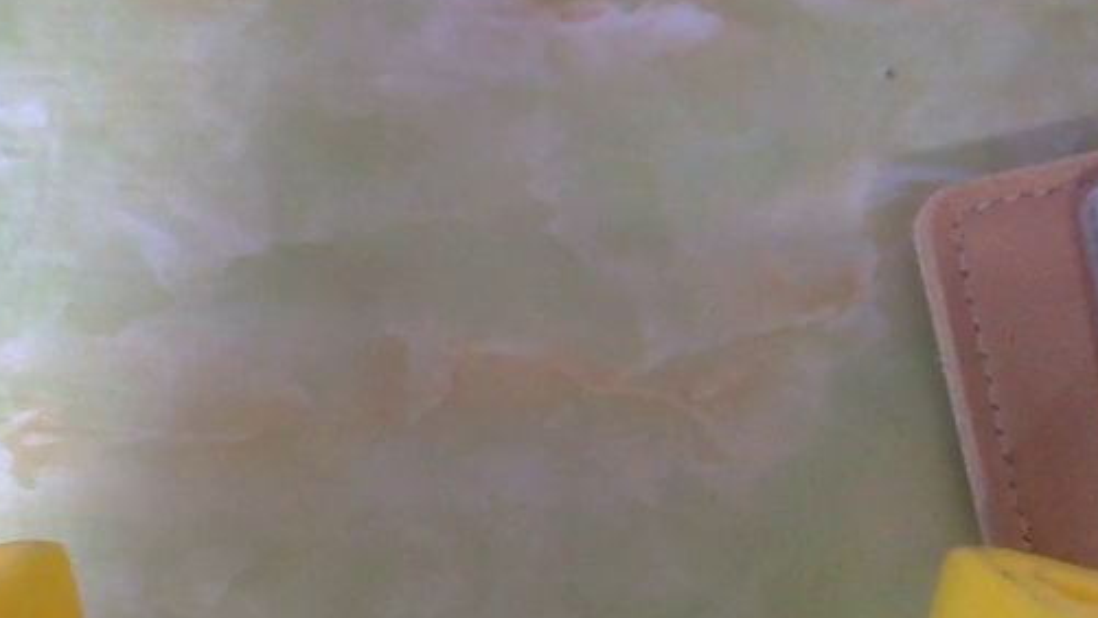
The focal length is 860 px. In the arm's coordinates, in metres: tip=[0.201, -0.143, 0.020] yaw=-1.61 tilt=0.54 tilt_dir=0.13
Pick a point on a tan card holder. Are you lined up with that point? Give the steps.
Tan card holder: pixel (1004, 266)
Going straight down, the gripper lands at: (509, 511)
Offset right in the image ≈ 0.057 m
Offset up in the image ≈ 0.030 m
Image right, in the arm's axes = (cos(yaw), sin(yaw)) = (cos(-1.61), sin(-1.61)) = (-0.039, -0.999)
Image up, in the arm's axes = (-sin(yaw), cos(yaw)) = (0.999, -0.039)
Move = offset right · image right + offset up · image up = 0.057 · (-0.039, -0.999) + 0.030 · (0.999, -0.039) = (0.028, -0.058) m
New position = tip + move = (0.201, -0.143) + (0.028, -0.058) = (0.229, -0.201) m
Distance to move = √(0.028² + (-0.058)²) = 0.064 m
Lined up (within 0.02 m)? 0.064 ≥ 0.02, so no
